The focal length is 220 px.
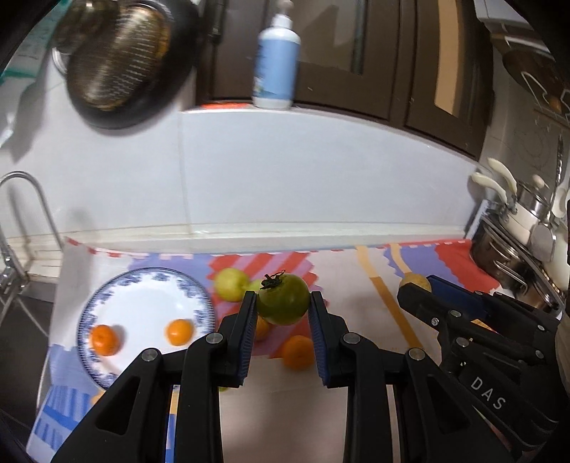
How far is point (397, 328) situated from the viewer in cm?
28.3

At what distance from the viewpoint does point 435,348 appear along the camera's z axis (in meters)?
0.247

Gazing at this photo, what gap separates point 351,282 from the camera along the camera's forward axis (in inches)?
14.14

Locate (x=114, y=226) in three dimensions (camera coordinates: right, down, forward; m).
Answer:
(-0.311, -0.029, 0.318)

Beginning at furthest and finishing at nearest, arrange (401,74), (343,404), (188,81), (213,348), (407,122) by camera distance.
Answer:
(407,122), (401,74), (188,81), (343,404), (213,348)

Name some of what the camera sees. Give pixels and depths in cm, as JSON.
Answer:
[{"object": "blue pump bottle", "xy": [276, 67], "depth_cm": 23.2}, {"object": "blue-rimmed white plate", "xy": [142, 295], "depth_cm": 28.1}, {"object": "green tomato", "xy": [284, 300], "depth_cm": 10.5}]

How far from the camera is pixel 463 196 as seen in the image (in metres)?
0.416

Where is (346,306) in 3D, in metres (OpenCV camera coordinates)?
(0.098, 0.098, 0.318)

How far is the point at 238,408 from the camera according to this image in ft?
0.599

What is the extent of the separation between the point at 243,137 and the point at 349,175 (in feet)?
0.603

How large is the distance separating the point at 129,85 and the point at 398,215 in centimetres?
51.9

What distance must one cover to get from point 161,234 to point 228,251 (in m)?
0.125

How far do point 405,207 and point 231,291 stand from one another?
1.244ft

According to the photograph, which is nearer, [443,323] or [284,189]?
[443,323]

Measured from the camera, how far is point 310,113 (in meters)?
0.282

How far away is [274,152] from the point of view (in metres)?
0.303

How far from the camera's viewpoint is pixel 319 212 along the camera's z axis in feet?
1.248

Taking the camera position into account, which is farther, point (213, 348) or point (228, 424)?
point (228, 424)
